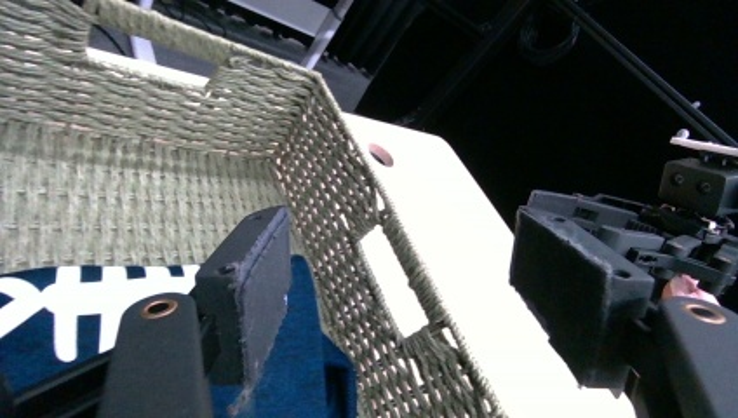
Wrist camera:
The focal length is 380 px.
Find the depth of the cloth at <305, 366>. approx. 24.1 centimeters
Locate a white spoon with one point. not visible
